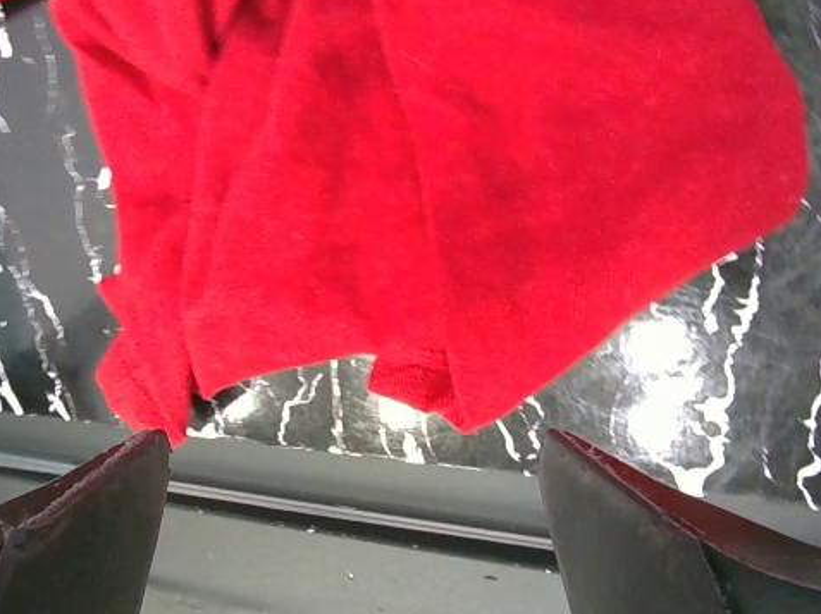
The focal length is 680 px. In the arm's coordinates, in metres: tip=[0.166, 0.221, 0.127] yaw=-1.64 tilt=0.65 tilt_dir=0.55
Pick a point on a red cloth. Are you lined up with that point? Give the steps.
Red cloth: pixel (434, 155)
Spot straight below the gripper: (448, 346)
Gap right in the picture ≈ -0.008 m
Gap up in the picture ≈ 0.058 m
Picture right, in the arm's axes = (cos(yaw), sin(yaw)) = (cos(-1.64), sin(-1.64)) = (-0.069, -0.998)
Picture up, in the arm's axes = (-sin(yaw), cos(yaw)) = (0.998, -0.069)
Move = gap right × picture right + gap up × picture up = -0.008 × (-0.069, -0.998) + 0.058 × (0.998, -0.069) = (0.058, 0.004) m
Target = tip + move = (0.166, 0.221) + (0.058, 0.004) = (0.224, 0.225) m
Distance to move = √(0.058² + 0.004²) = 0.058 m
Lined up (within 0.02 m)? 0.058 ≥ 0.02, so no
